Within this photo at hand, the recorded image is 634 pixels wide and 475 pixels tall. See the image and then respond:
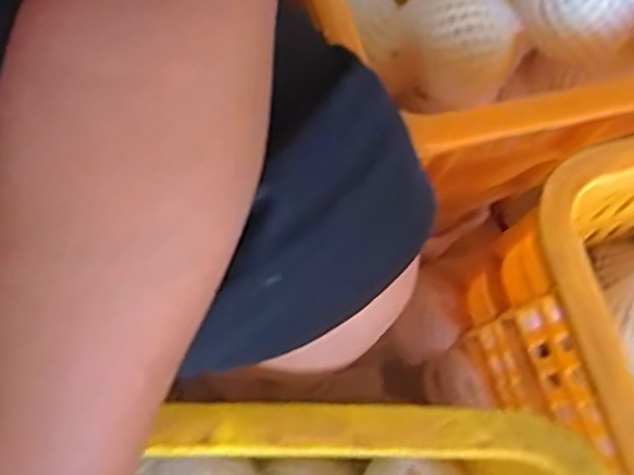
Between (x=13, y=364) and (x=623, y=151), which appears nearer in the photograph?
(x=13, y=364)

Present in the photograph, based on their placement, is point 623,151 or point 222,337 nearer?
point 222,337

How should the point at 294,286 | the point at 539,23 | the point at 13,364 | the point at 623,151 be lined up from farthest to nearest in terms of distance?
the point at 539,23 > the point at 623,151 > the point at 294,286 > the point at 13,364

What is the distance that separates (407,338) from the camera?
501 mm

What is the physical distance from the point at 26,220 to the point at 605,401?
239 millimetres

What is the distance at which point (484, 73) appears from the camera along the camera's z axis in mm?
368

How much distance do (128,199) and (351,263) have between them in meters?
0.090

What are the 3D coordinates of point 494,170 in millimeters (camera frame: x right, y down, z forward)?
(116, -45, 459)

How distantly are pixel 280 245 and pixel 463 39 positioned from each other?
17.7cm

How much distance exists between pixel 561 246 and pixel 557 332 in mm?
68

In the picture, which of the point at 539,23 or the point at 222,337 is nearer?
the point at 222,337

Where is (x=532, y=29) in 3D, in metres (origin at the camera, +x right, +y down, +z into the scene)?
(0.118, -0.114, 0.372)

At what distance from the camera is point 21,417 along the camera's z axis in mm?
214

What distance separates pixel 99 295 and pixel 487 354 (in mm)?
342

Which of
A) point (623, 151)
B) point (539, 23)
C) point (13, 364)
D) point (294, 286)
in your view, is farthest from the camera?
point (539, 23)

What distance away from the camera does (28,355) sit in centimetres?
21.4

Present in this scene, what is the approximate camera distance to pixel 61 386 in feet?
0.703

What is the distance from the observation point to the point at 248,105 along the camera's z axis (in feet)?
0.762

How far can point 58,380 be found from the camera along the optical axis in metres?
0.214

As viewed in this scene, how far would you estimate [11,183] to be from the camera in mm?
215

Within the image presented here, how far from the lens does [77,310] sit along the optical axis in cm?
21.3

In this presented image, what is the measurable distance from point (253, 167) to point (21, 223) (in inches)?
2.86

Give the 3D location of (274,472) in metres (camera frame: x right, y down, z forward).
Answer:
(-0.025, 0.137, 0.448)
